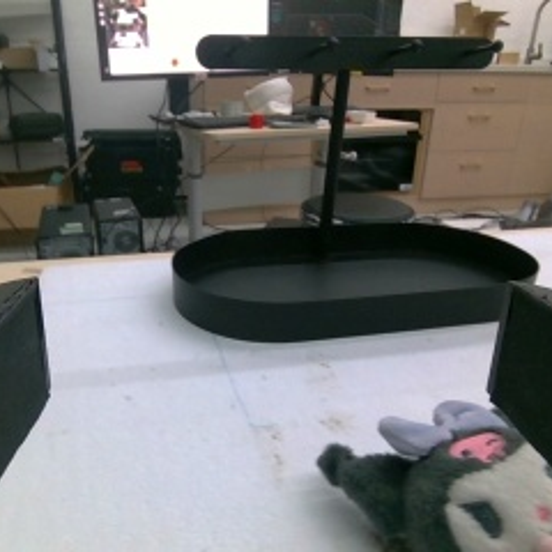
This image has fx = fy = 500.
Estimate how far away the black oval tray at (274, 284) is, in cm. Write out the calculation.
Physical span ≈ 28.8 cm
Edges: (173, 289), (534, 274)
Span in the image = sqrt((534 - 173)^2 + (289 - 274)^2) = 361 px
Distance from the camera = focal length * physical span / span in the image = 500 * 28.8 / 361 = 39.9 cm
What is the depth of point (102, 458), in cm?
23.3
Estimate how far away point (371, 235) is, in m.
0.483
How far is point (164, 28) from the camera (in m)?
1.620
